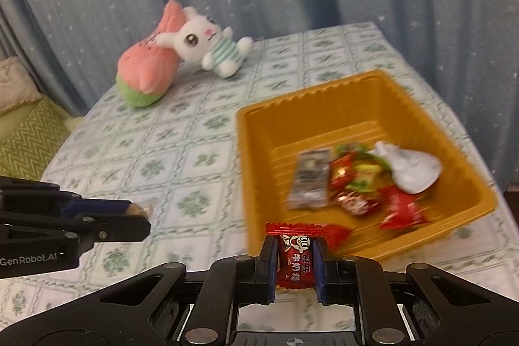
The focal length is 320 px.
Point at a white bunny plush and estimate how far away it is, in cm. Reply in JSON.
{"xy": [199, 43], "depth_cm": 60.1}
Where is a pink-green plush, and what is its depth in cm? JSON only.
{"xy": [147, 68], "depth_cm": 57.6}
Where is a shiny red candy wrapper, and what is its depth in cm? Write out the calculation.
Position in the image: (405, 212)
Edges: (403, 191), (403, 228)
Size in the image = 228 - 191 = 37 px
Actual size ≈ 3.6 cm
Depth = focal length * actual size / size in the image = 320 * 3.6 / 37 = 31.1 cm
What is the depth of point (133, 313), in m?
0.060
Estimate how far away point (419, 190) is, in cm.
29.7
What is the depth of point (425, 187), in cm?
29.8
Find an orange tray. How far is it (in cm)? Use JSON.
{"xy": [367, 108], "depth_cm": 43.8}
